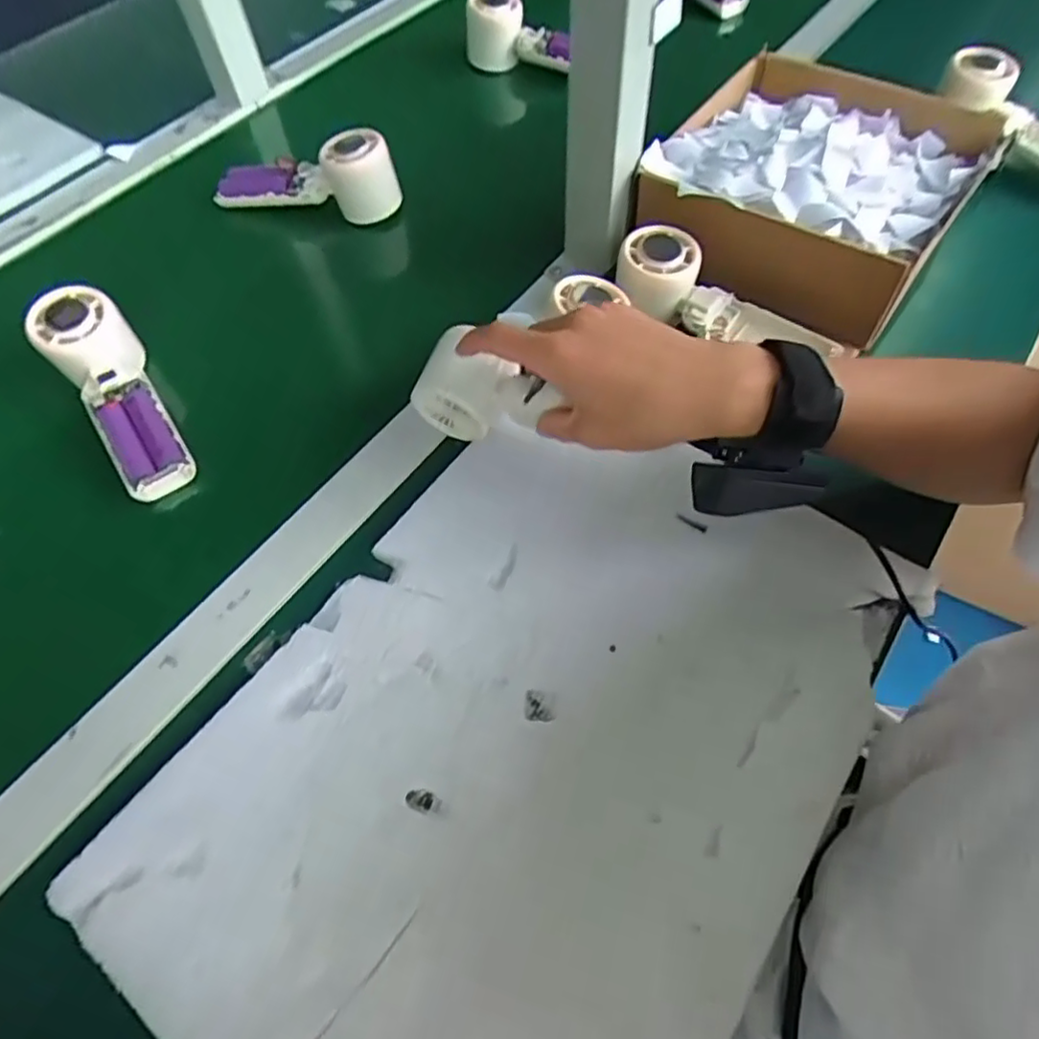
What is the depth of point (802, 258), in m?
0.481
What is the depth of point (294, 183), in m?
0.543
